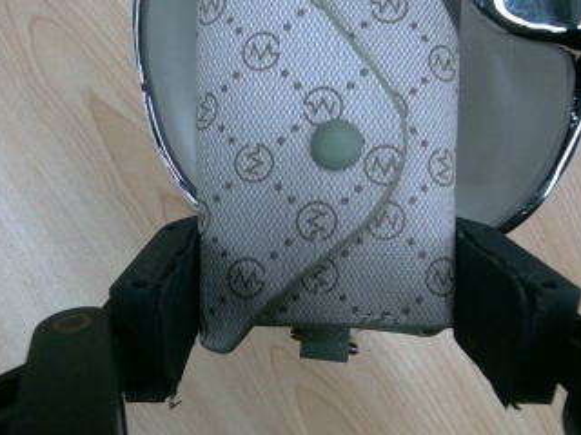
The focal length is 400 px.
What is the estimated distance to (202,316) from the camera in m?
0.083

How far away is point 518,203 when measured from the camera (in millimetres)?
108

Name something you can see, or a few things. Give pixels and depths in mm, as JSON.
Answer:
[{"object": "patterned pouch", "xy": [327, 171], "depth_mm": 73}]

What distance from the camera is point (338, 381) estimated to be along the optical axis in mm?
219

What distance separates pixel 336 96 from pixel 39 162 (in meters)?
0.175

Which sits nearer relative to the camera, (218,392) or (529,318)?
(529,318)

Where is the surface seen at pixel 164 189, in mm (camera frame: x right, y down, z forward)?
(-63, -14, 197)

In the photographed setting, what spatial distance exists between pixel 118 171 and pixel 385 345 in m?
0.168

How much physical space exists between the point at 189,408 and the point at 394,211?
189mm

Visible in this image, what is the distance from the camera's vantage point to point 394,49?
7.5cm

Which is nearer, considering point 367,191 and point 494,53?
point 367,191

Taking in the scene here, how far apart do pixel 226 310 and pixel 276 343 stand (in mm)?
142

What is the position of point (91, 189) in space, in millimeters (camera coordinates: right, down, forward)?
(-98, -14, 194)

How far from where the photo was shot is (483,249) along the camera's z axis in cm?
7.7

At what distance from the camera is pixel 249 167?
0.074 metres

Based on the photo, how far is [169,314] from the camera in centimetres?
7.1

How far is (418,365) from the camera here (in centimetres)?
22.3
